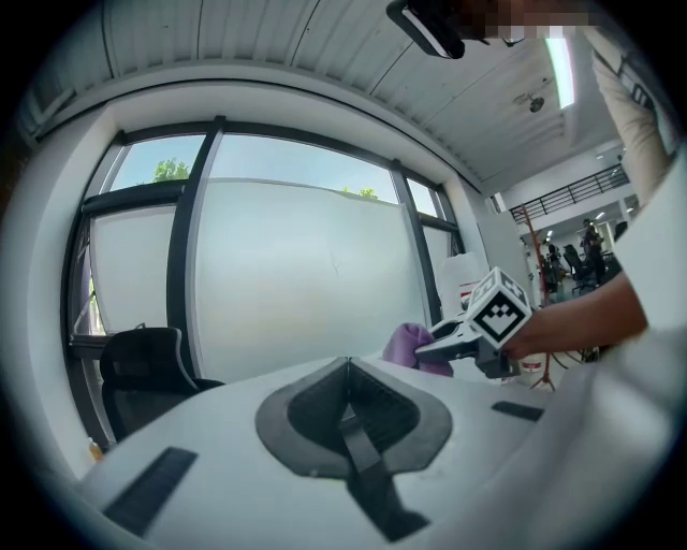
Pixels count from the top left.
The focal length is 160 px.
**Question:** What's the depth to the spot at <354, 183>?
**Answer:** 135 cm

**Question:** Is it the spot at <437, 317> or the spot at <286, 285> that's farther from the camera?
**Answer:** the spot at <437, 317>

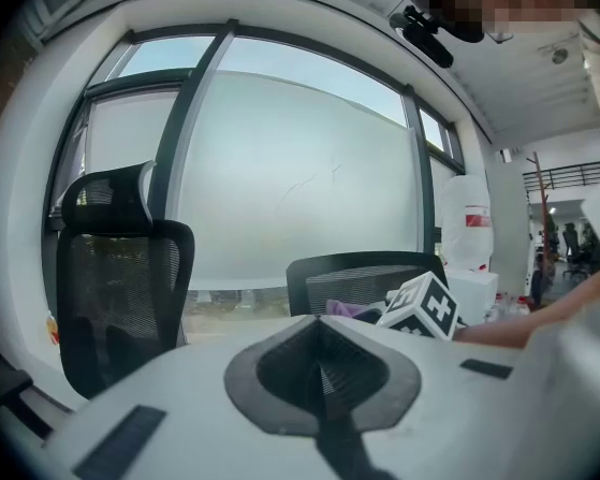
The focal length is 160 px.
**Question:** What's the depth to the spot at <170, 264>?
**Answer:** 27 cm

**Question:** Is it the spot at <389, 104> or the spot at <239, 113> that's farther from the camera?
**Answer:** the spot at <389, 104>

